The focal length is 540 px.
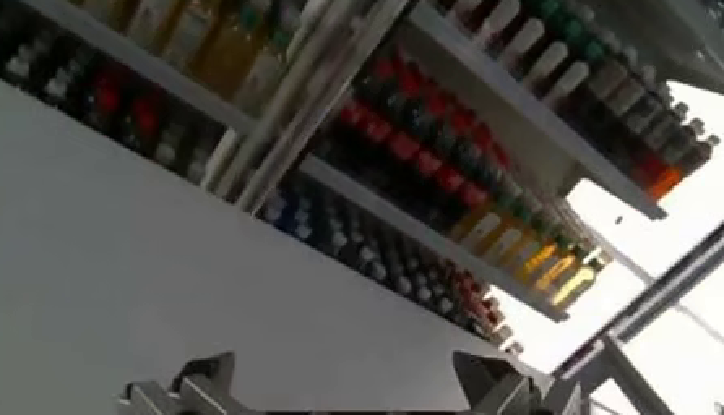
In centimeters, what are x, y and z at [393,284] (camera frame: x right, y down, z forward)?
(7.3, 18.8, 130.4)

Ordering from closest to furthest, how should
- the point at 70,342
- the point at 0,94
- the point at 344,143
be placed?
the point at 70,342, the point at 0,94, the point at 344,143

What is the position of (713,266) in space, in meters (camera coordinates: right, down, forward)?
(1.475, 0.254, 2.373)

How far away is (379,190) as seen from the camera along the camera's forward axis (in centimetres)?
118.1

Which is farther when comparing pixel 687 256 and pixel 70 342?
pixel 687 256

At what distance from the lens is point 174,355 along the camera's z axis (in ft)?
1.07

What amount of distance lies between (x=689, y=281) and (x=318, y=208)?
6.241 ft

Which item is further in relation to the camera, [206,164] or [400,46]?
[400,46]

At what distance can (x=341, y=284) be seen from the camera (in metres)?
0.56

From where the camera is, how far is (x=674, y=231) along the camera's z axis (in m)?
2.24

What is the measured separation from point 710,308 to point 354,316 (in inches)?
101.73

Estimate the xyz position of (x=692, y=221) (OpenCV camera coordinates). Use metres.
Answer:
(1.303, 0.059, 2.234)

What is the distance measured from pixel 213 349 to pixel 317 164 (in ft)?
2.47

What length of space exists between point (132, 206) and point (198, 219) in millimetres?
66

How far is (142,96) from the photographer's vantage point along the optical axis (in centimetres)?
105.6

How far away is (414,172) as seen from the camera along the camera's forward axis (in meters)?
1.18

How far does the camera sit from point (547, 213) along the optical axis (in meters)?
1.33

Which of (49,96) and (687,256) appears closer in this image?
(49,96)

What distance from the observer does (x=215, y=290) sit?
16.02 inches

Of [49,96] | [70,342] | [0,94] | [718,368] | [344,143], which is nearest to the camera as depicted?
[70,342]

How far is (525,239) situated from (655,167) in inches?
14.04

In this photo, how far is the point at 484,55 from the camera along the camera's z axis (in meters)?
1.10

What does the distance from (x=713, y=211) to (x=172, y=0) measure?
2194 mm
